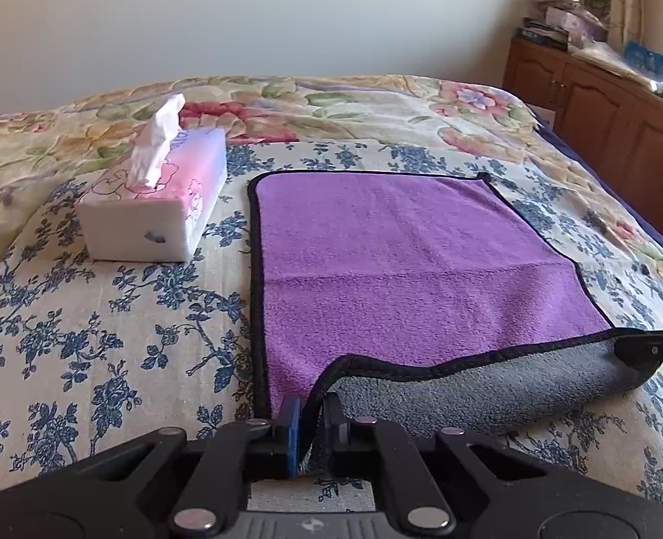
> How much greater is the camera distance to point (467, 223) than to point (137, 405)? I need it in inches. Roughly is fine. Digits only.
7
> Of point (20, 111) and point (352, 127), which lies nearer to the camera?
point (352, 127)
> What's the depth to point (101, 32)? I need it in inches. Roughly is fine. Digits only.
44
> Depth check: which is nearer the camera, point (249, 3) or point (504, 132)?
point (504, 132)
